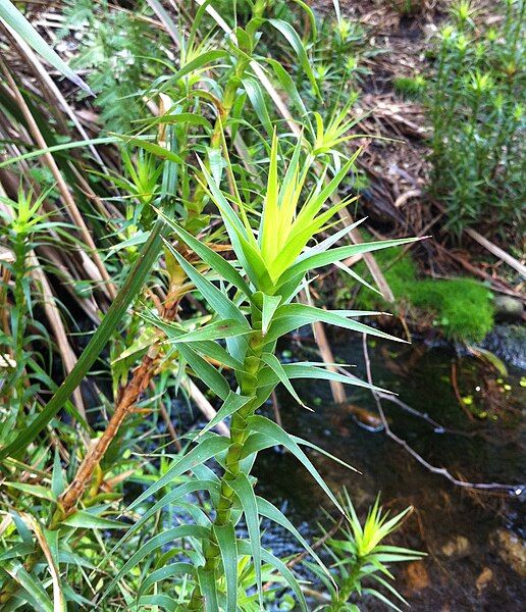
the green spiky plant @ (253, 365) breadth	0.8 ft.
the plant stem @ (234, 451) or the wet rock @ (512, 551) farther away	The wet rock.
point-to-point distance the green spiky plant @ (253, 365)–the clump of green grass @ (436, 299)	4.8 ft.
